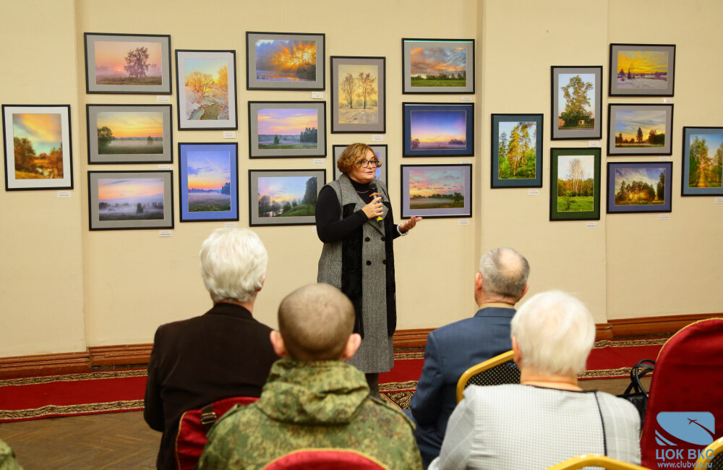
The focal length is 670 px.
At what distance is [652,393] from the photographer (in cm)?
240

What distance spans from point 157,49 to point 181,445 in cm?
516

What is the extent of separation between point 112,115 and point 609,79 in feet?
17.0

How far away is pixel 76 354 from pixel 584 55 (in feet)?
19.5

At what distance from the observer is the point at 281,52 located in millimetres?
6738

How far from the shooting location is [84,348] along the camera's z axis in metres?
6.39

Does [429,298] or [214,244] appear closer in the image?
[214,244]

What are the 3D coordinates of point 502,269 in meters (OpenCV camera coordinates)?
(0.58, 0.14, 2.80)

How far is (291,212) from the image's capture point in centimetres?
684

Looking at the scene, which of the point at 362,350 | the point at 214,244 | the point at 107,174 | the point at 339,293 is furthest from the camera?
the point at 107,174

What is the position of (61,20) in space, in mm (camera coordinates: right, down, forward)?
(-2749, -1962, 6176)

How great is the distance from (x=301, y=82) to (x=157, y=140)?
5.04 feet

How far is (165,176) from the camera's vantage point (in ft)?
21.7

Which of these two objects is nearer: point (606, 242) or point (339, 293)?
point (339, 293)

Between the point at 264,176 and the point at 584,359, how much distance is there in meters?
5.22

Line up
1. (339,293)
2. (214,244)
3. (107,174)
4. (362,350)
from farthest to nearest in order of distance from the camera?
(107,174), (362,350), (214,244), (339,293)

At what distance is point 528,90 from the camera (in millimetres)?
7059

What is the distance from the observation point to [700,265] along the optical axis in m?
7.73

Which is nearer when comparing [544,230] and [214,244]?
[214,244]

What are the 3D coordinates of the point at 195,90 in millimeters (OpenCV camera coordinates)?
(-1624, -1412, 6605)

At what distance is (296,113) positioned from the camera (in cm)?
681

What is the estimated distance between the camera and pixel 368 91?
6.91 meters

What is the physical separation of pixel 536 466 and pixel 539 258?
5.58 m
